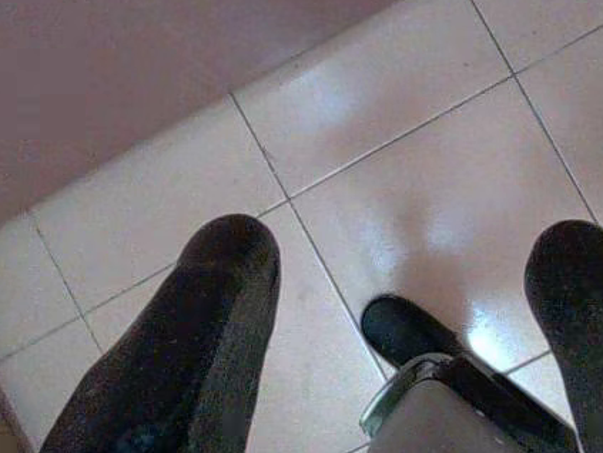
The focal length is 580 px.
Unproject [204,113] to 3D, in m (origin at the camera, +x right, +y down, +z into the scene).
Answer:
(-0.110, -0.131, 0.672)

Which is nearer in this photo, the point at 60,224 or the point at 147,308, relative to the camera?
the point at 147,308

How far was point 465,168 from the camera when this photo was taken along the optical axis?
2.082 feet

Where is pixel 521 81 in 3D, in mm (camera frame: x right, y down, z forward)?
(245, -162, 618)

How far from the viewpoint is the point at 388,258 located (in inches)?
25.89

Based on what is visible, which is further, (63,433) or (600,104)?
(600,104)

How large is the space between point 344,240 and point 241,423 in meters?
0.587

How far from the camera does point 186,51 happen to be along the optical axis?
0.496 metres

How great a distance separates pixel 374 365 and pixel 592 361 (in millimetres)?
602

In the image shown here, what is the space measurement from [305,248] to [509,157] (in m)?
0.253

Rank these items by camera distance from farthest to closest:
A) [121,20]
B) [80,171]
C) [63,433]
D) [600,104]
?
[80,171] > [600,104] > [121,20] > [63,433]

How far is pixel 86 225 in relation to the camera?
70.4 cm

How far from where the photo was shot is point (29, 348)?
730 mm

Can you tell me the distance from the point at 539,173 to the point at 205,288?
2.011 feet

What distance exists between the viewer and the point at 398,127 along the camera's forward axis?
2.105 ft

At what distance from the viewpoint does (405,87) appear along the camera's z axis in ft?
2.070

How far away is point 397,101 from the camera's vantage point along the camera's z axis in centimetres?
63.5

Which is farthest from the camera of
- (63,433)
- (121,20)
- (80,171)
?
(80,171)

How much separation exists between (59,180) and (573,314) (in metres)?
0.663

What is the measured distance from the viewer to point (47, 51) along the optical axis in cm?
39.7

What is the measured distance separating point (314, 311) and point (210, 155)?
21.5 cm

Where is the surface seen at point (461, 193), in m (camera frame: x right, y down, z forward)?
(0.180, -0.038, 0.637)

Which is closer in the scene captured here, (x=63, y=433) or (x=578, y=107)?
(x=63, y=433)
